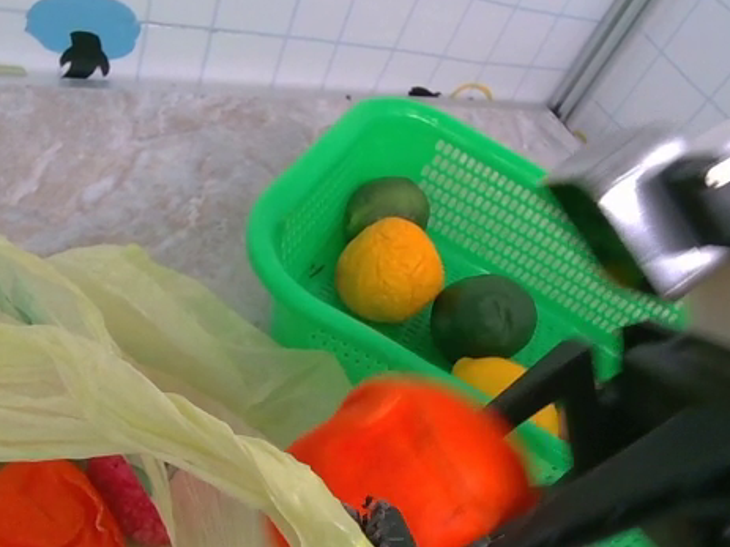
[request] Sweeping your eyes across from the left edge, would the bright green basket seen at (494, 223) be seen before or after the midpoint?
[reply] after
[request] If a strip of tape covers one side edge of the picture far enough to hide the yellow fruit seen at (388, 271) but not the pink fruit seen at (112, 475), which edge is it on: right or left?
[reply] right
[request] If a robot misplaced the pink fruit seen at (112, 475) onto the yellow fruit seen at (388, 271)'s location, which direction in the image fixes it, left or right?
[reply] left
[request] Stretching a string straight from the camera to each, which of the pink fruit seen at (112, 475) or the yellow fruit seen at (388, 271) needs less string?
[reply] the pink fruit
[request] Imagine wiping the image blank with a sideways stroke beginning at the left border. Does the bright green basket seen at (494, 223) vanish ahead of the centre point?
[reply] no
